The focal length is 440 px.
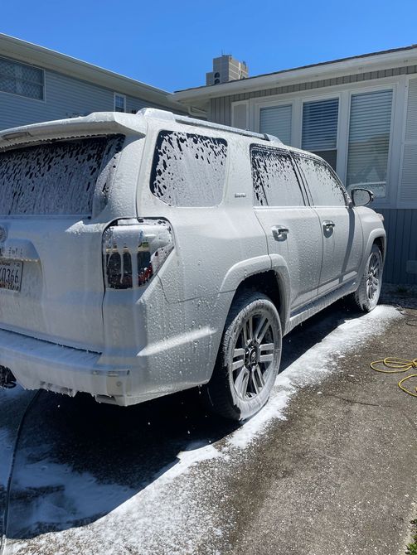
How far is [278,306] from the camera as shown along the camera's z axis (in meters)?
3.45

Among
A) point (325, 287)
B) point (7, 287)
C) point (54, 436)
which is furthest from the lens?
point (325, 287)

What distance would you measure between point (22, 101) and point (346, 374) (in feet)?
39.3

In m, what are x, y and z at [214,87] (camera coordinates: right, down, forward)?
(0.12, -4.06, 9.49)

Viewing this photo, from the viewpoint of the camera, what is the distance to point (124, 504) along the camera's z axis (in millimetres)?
2283

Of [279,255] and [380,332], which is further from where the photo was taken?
[380,332]

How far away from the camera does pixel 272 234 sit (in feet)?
10.5

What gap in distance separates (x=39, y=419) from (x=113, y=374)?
1452 mm

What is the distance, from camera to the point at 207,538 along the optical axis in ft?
6.67

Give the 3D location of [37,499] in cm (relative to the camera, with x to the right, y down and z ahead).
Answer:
(-90, 117, 234)

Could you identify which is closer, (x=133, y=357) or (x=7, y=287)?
(x=133, y=357)

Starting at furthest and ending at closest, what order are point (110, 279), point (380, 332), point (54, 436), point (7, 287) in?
point (380, 332) → point (54, 436) → point (7, 287) → point (110, 279)

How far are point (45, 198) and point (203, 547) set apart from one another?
1949 millimetres

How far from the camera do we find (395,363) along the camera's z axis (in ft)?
13.8

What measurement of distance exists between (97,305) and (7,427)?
5.20 feet

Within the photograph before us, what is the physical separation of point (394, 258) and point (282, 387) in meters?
5.43

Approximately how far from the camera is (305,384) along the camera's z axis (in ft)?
12.1

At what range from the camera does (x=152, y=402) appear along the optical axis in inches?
134

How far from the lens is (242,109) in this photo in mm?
9734

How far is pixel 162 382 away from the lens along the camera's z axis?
228 cm

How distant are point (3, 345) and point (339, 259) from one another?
3287mm

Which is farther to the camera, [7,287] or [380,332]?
[380,332]

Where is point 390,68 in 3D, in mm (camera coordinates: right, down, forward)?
(3170, -3654, 7766)
